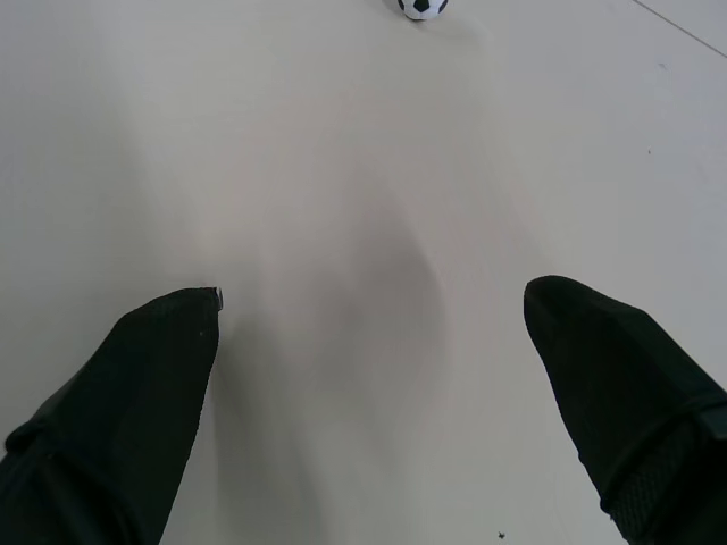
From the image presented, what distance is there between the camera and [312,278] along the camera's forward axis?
11.8 cm

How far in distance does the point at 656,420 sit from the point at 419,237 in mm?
83

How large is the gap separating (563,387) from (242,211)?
0.087m

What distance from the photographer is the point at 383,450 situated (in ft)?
0.346

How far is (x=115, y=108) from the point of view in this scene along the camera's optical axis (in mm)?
121

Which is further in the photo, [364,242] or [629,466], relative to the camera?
[364,242]

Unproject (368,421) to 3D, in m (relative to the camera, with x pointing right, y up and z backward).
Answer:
(0.003, -0.036, -0.107)

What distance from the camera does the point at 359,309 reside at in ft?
0.388

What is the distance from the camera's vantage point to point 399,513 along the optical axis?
0.332 feet

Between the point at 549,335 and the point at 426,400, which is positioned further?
the point at 426,400

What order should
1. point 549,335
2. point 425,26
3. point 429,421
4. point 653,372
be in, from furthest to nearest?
point 425,26 > point 429,421 > point 549,335 > point 653,372

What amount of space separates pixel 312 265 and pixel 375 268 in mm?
18

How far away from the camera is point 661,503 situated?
0.061 meters

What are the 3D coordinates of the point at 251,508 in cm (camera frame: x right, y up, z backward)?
(-2.2, -4.9, -9.3)

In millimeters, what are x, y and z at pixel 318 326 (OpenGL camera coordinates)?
(-10, -14, -113)

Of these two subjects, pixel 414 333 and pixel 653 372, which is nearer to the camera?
pixel 653 372

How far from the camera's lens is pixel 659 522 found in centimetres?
6.2

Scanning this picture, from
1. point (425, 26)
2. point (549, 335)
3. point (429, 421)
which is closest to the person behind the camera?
point (549, 335)

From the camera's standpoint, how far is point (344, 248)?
0.125 metres

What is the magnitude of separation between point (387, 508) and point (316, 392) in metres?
0.031

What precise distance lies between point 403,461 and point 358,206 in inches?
2.79

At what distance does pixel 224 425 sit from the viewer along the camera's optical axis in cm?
9.7
